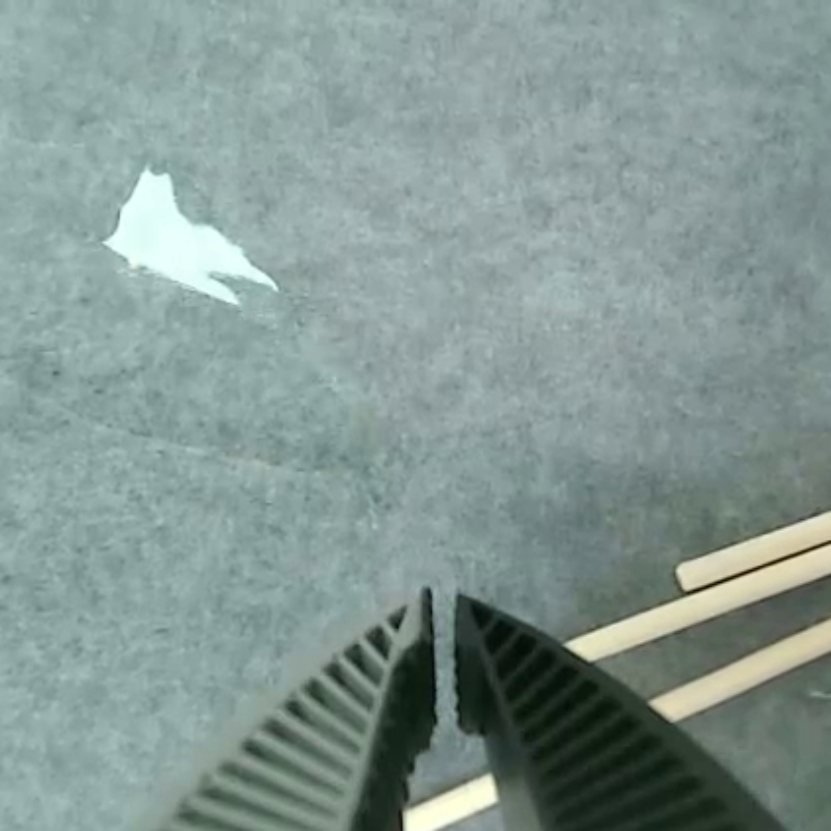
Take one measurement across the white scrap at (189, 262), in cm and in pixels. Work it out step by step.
Physical size: about 2.4 cm
Edge pixels: (129, 201), (229, 303)
Size in the image = sqrt((229 - 129)^2 + (303 - 201)^2) = 143 px
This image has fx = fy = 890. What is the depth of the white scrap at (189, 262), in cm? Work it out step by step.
Depth = focal length * physical size / size in the image = 890 * 2.4 / 143 = 14.9 cm
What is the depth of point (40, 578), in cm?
15.5
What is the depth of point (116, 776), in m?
0.16
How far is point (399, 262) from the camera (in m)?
0.15
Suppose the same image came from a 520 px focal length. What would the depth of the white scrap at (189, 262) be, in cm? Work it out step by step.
Depth = focal length * physical size / size in the image = 520 * 2.4 / 143 = 8.7 cm
